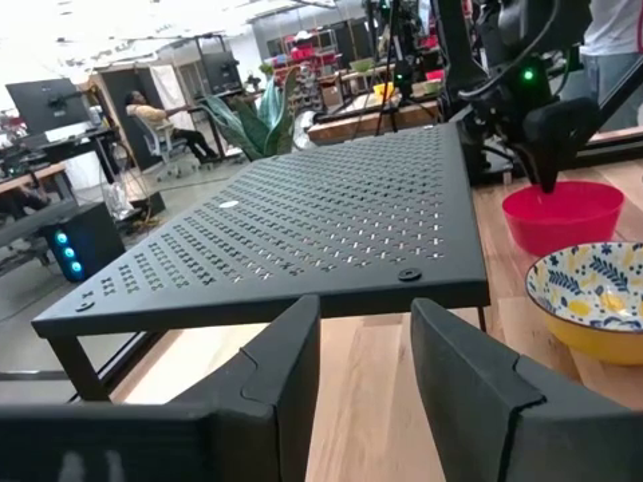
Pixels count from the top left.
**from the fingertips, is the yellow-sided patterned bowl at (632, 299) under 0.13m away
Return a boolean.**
False

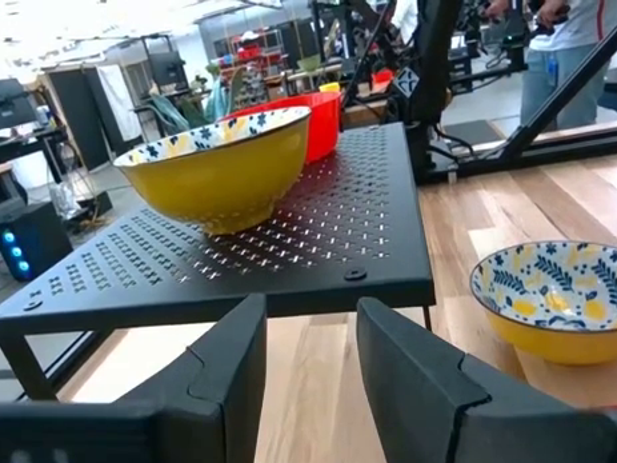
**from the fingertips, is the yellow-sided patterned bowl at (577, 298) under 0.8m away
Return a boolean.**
True

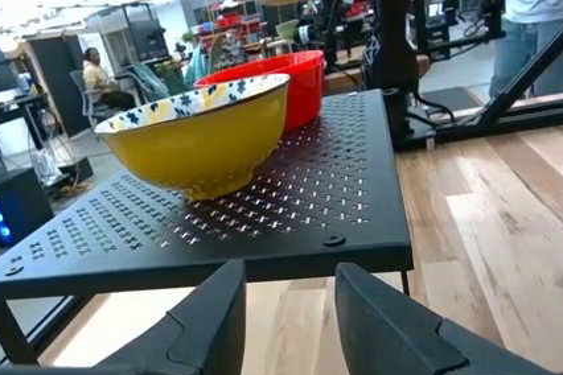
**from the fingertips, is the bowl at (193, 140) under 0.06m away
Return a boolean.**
False

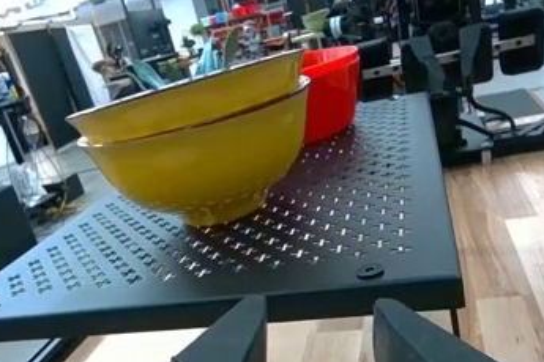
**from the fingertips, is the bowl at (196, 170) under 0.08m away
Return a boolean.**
False

